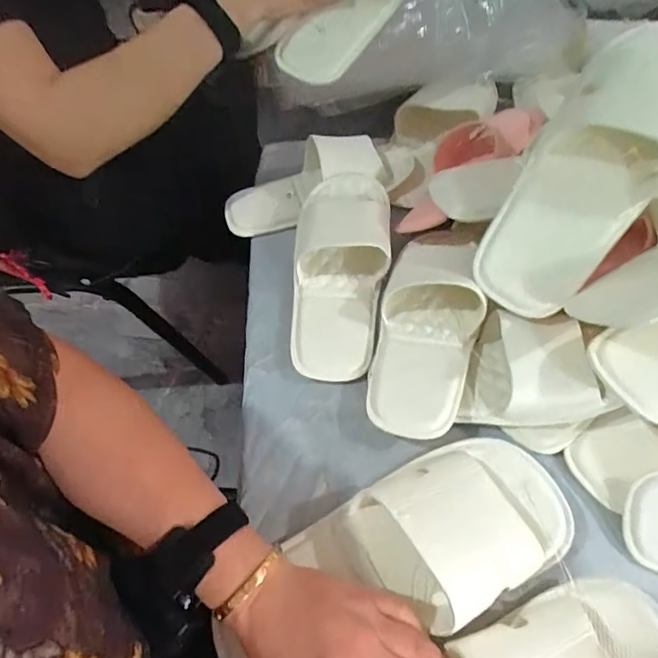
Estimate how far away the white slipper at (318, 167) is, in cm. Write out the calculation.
Edge pixels: (224, 218), (414, 150)
Real span across the line of sight ≈ 24.7 cm
Span in the image = √((414 - 224)² + (218 - 150)²) = 202 px
Focal length ≈ 490 px
Depth = focal length × real span / span in the image = 490 × 24.7 / 202 = 59.9 cm
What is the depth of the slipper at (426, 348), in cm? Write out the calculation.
Edge pixels: (454, 236), (397, 436)
Real span across the line of sight ≈ 19.6 cm
Span in the image = √((454 - 397)² + (436 - 236)²) = 208 px
Depth = focal length × real span / span in the image = 490 × 19.6 / 208 = 46.2 cm
